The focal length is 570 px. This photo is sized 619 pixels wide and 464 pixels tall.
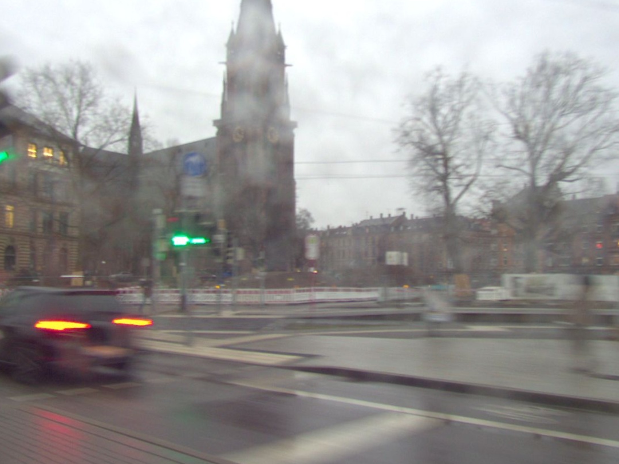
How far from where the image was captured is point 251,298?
39.0 m

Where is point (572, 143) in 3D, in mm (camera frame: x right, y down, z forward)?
(23000, -7442, 51626)

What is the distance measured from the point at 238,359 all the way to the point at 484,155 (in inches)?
1664

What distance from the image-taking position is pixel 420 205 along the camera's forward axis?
5164 centimetres

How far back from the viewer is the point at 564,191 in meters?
54.7

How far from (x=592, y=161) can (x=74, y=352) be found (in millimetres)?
46561

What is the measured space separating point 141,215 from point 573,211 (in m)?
39.6

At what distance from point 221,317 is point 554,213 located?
32.7 m

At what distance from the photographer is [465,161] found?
50173 millimetres

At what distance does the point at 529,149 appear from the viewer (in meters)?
51.4

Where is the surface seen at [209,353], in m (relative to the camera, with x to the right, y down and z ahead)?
(-2.20, 2.60, 12.29)

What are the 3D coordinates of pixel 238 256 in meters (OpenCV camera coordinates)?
(-3.57, 1.22, 28.34)

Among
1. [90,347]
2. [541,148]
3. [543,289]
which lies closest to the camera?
[90,347]

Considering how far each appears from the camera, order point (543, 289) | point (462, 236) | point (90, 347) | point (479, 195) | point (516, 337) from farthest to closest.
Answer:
point (462, 236) → point (479, 195) → point (543, 289) → point (516, 337) → point (90, 347)

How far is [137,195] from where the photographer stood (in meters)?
49.3

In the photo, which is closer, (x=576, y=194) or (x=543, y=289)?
(x=543, y=289)

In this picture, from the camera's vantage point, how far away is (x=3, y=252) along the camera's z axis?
63.2m

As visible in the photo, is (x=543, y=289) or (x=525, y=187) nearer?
(x=543, y=289)

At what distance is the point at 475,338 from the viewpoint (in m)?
13.8

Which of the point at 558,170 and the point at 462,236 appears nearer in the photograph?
the point at 558,170

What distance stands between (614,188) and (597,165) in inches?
317

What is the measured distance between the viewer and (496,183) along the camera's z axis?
2037 inches

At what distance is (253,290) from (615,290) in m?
26.2
